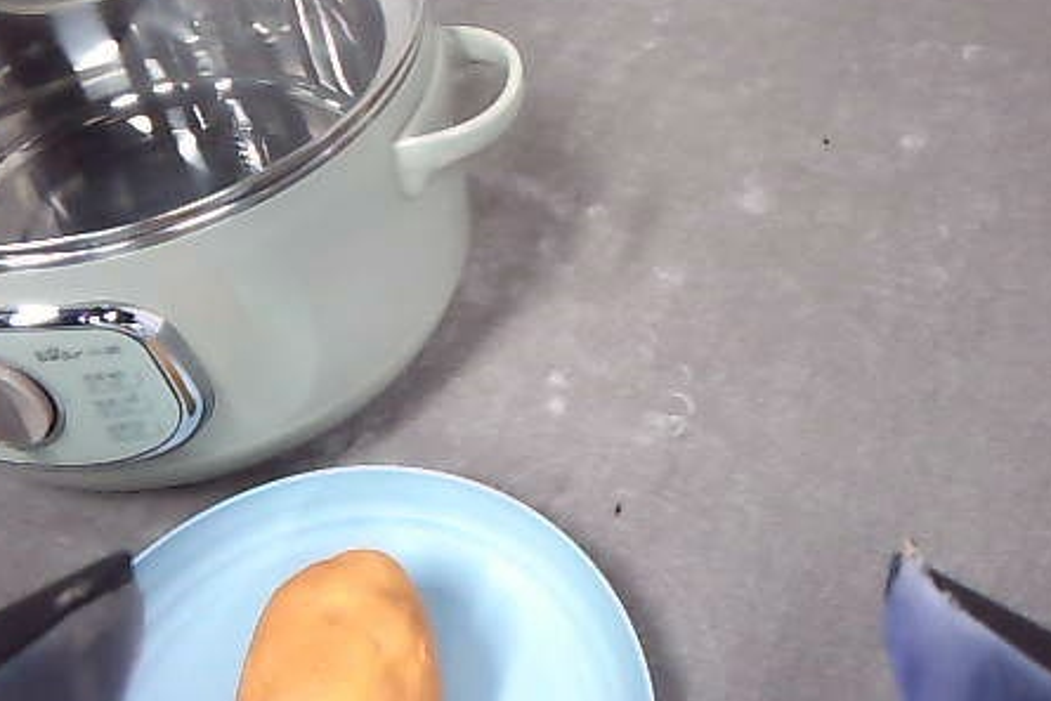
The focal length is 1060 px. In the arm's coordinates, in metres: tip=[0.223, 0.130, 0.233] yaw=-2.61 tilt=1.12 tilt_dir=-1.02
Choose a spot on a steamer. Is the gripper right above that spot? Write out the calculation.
Steamer: pixel (289, 286)
Where the gripper would land: below the picture
Gap right in the picture ~ -0.080 m
Gap up in the picture ~ 0.190 m
Picture right, in the arm's axes = (cos(yaw), sin(yaw)) = (cos(-2.61), sin(-2.61)) = (-0.862, -0.507)
Picture up, in the arm's axes = (-sin(yaw), cos(yaw)) = (0.507, -0.862)
Move = gap right * picture right + gap up * picture up = -0.080 * (-0.862, -0.507) + 0.190 * (0.507, -0.862) = (0.165, -0.123) m
New position = tip + move = (0.223, 0.130) + (0.165, -0.123) = (0.388, 0.007) m
Distance to move = sqrt(0.165**2 + (-0.123)**2) = 0.206 m
Lined up (within 0.02 m)? 0.206 >= 0.02, so no
